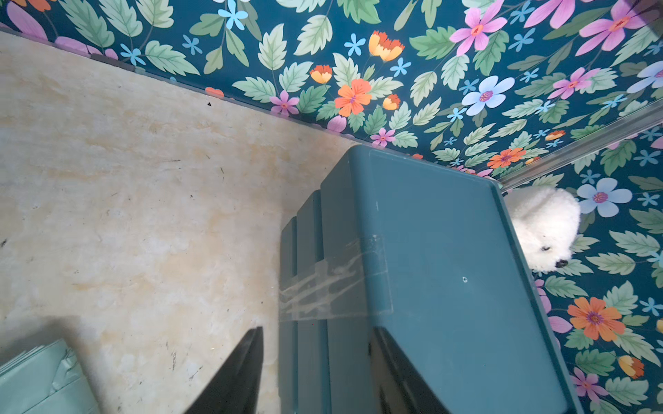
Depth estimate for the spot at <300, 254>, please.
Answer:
270 millimetres from the camera.
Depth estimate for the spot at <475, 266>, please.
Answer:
194 millimetres from the camera.
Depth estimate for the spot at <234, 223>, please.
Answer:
353 millimetres from the camera.
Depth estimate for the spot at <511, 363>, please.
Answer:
172 millimetres from the camera.
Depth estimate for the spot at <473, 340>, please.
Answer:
165 millimetres from the camera.
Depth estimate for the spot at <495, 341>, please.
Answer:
173 millimetres from the camera.
